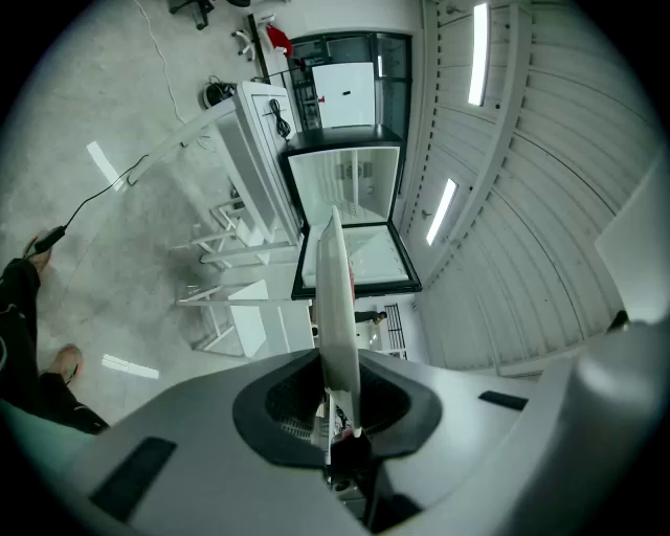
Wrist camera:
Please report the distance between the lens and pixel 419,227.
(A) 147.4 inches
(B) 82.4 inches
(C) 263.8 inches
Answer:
(A) 147.4 inches
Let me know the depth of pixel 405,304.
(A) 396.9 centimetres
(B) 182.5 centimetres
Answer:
(A) 396.9 centimetres
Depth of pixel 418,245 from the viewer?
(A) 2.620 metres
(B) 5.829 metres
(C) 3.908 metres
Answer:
(C) 3.908 metres
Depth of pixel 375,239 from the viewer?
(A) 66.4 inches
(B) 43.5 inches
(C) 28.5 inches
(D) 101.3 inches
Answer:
(C) 28.5 inches
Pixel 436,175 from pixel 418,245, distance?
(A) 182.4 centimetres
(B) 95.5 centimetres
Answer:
(A) 182.4 centimetres
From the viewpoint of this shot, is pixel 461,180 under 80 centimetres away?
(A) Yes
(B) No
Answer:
(B) No
